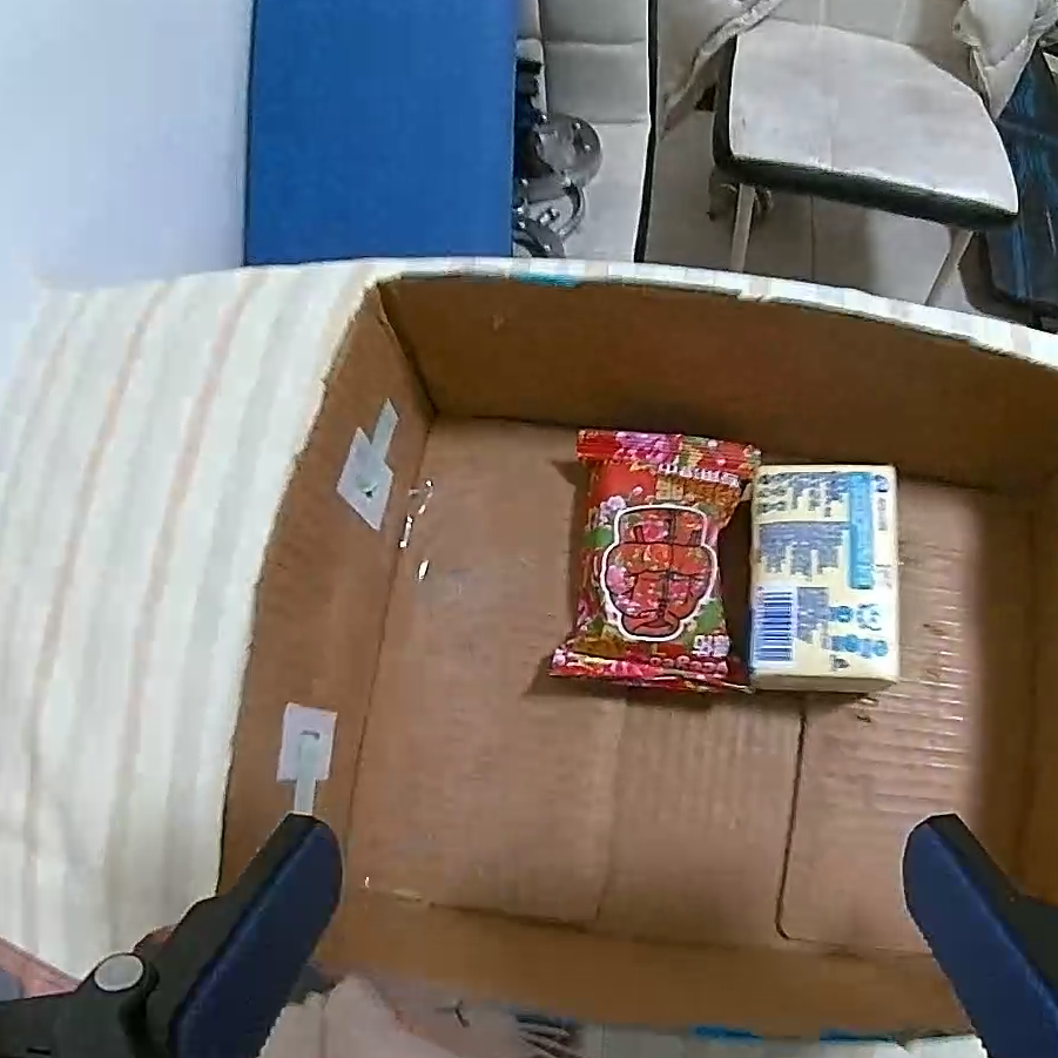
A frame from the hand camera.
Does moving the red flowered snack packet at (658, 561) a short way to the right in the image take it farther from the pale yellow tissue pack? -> No.
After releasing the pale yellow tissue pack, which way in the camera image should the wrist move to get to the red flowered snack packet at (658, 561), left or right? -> Left.
